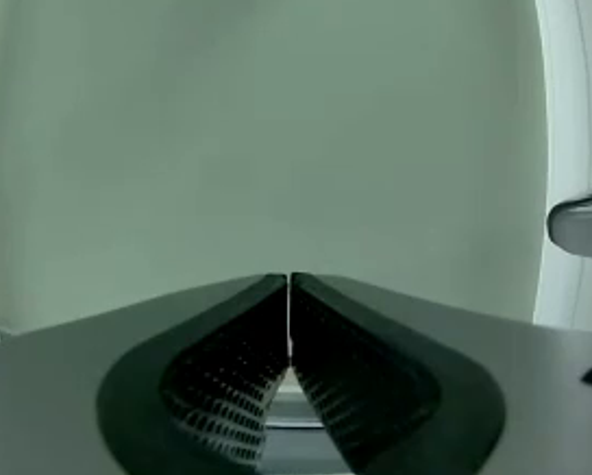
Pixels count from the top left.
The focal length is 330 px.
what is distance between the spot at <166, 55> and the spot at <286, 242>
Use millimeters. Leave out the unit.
264

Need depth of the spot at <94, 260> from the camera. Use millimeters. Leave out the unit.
414

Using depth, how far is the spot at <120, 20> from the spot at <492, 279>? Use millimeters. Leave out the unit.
577

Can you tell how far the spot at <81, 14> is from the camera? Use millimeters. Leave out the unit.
307

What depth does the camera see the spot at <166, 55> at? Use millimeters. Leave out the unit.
325

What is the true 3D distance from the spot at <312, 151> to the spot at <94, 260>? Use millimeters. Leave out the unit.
321

